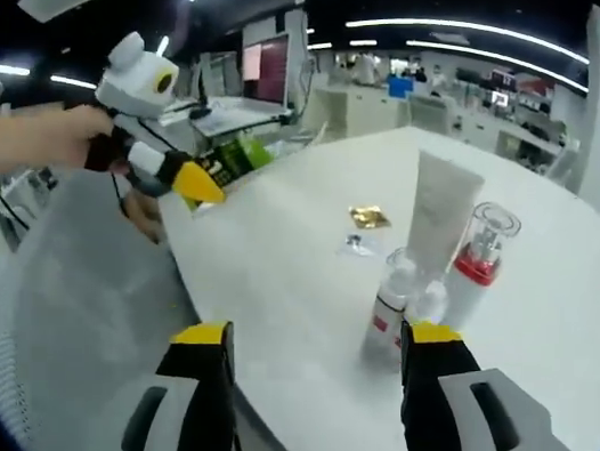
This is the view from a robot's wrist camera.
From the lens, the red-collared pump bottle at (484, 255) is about 14cm away.
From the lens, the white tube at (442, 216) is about 17cm away.
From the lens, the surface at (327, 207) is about 47cm away.
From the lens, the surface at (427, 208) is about 19cm away.
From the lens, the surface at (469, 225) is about 16cm away.
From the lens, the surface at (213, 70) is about 412cm away.
